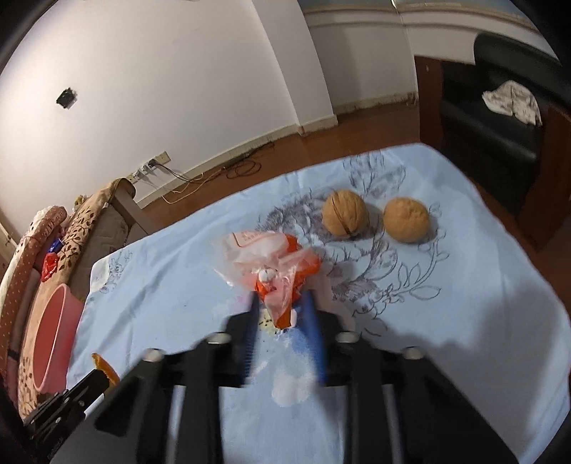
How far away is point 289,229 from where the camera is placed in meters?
0.19

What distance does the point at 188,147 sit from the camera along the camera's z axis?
1410 millimetres

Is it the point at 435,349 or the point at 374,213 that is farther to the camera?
the point at 374,213

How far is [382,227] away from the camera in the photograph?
162 mm

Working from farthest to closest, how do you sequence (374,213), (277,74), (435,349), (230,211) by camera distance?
1. (277,74)
2. (230,211)
3. (374,213)
4. (435,349)

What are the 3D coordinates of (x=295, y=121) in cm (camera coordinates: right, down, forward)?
(8.5, -89.9, 146.0)

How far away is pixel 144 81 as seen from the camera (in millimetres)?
950

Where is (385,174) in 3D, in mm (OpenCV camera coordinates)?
(95, -63, 183)

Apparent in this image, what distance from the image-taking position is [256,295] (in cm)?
11.6

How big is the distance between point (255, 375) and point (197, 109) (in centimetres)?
160.0

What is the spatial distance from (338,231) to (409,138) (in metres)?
1.40

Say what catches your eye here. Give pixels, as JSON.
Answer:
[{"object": "peel", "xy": [104, 368]}, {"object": "crumpled orange-and-clear plastic wrapper", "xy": [273, 264]}]

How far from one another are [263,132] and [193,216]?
4.798 feet

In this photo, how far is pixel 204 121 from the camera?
1305mm

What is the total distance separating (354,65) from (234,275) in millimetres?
1909

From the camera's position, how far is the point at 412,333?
4.24 inches

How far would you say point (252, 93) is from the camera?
1249 mm

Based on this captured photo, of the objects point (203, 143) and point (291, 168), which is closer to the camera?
point (291, 168)
